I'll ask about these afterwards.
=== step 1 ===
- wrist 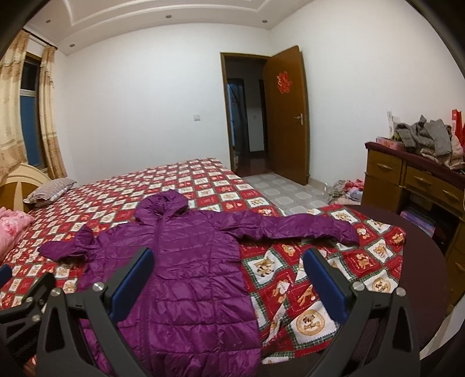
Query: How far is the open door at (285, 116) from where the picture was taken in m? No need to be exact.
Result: roughly 2.2 m
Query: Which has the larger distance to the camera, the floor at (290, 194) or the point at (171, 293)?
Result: the floor at (290, 194)
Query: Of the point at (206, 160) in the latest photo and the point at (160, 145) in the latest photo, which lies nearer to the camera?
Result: the point at (206, 160) in the latest photo
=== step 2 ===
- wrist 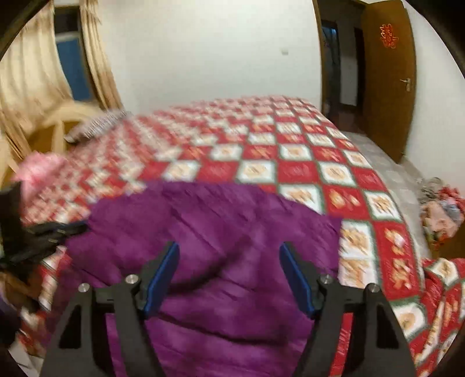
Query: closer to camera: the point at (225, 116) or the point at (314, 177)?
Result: the point at (314, 177)
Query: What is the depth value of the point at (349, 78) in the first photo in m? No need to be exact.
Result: roughly 1.1 m
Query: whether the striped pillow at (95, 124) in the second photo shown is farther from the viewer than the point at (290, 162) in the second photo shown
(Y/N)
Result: Y
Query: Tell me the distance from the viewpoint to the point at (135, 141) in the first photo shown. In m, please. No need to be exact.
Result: roughly 1.9 m
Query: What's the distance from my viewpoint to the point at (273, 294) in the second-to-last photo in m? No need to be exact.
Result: roughly 0.3 m
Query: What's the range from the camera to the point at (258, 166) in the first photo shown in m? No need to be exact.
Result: roughly 3.4 m
